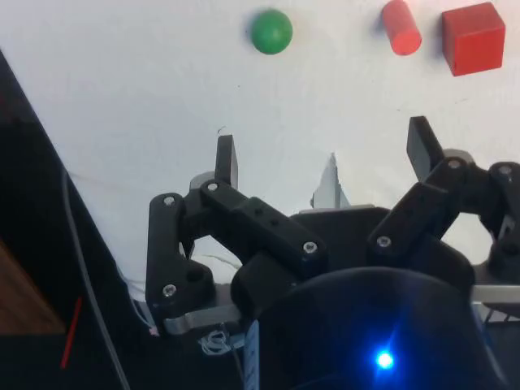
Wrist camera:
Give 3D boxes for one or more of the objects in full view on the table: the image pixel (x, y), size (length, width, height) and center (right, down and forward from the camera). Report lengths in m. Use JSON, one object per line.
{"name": "red cube", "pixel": [474, 36], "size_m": [0.051, 0.050, 0.049], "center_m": [0.216, -0.163, 0.515]}
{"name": "green ball", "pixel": [271, 32], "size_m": [0.039, 0.035, 0.040], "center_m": [0.012, -0.173, 0.515]}

